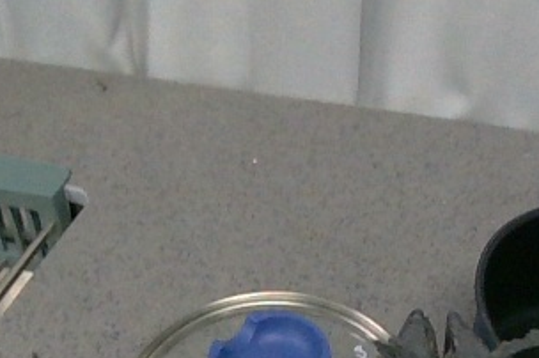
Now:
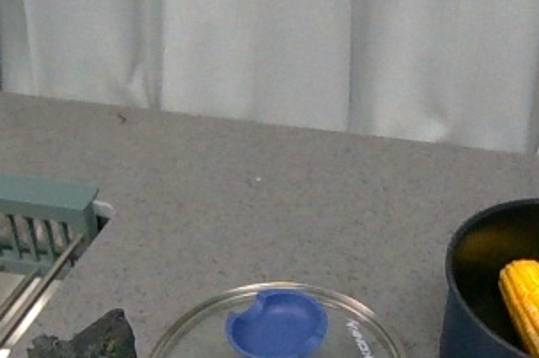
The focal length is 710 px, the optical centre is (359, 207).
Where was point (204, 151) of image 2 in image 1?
[194, 127]
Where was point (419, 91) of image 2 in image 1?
[438, 61]
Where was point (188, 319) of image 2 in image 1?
[168, 337]
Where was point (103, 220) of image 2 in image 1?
[77, 208]
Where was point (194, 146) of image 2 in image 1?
[182, 120]
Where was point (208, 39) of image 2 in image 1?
out of view
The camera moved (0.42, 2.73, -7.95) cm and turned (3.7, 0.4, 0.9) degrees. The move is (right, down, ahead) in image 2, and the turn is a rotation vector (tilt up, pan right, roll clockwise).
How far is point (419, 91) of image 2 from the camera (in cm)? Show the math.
Same point in image 1: (438, 61)
Lens distortion: small
With the camera's turn undone = (438, 61) rotated by (-3.7, -0.4, -0.9) degrees = (430, 107)
Disparity in y = 107 - 91 = 16 px
Pixels from centre = 107 - 207 = -100 px
Depth = (focal length * move down - pixels from centre * move ahead) / disparity = (710 * 2.73 - (-100) * (-7.95)) / 16 = (1938.3 - 795) / 16 = 1143.3 / 16 = 71.5 cm
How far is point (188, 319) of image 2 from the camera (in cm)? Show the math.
Same point in image 1: (168, 337)
Lens distortion: small
With the camera's turn undone = (168, 337) rotated by (-3.7, -0.4, -0.9) degrees = (162, 388)
Disparity in y = 388 - 319 = 69 px
Pixels from centre = 388 - 207 = 181 px
Depth = (focal length * move down - pixels from centre * move ahead) / disparity = (710 * 2.73 - 181 * (-7.95)) / 69 = (1938.3 - (-1438.95)) / 69 = 3377.25 / 69 = 48.9 cm
